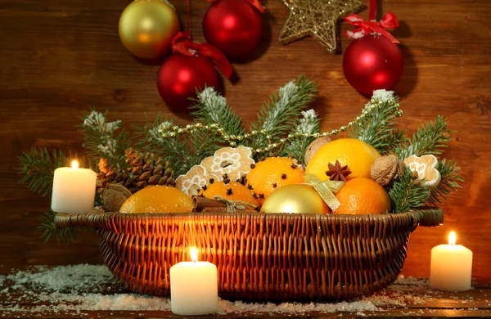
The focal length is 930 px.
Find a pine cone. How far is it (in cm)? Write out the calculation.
Location: (137, 172)
Edge pixels: (97, 175), (172, 170)
Span in the image = sqrt((172 - 97)^2 + (175 - 170)^2) = 75 px
Real span ≈ 8.0 cm
Distance = focal length * real span / span in the image = 930 * 8.0 / 75 = 99.2 cm
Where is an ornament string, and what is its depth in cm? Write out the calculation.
Location: (254, 132)
Edge pixels: (161, 136), (402, 114)
Span in the image = sqrt((402 - 161)^2 + (136 - 114)^2) = 242 px
Real span ≈ 27.9 cm
Distance = focal length * real span / span in the image = 930 * 27.9 / 242 = 107.2 cm
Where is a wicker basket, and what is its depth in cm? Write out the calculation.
Location: (258, 252)
Edge pixels: (58, 226), (405, 255)
Span in the image = sqrt((405 - 58)^2 + (255 - 226)^2) = 348 px
Real span ≈ 33.2 cm
Distance = focal length * real span / span in the image = 930 * 33.2 / 348 = 88.7 cm
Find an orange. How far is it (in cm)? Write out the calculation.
Location: (345, 157)
Edge pixels: (308, 162), (380, 154)
Span in the image = sqrt((380 - 308)^2 + (162 - 154)^2) = 72 px
Real span ≈ 7.3 cm
Distance = focal length * real span / span in the image = 930 * 7.3 / 72 = 94.3 cm
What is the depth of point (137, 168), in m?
0.993
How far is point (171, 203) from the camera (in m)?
0.923
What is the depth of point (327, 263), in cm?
87.5
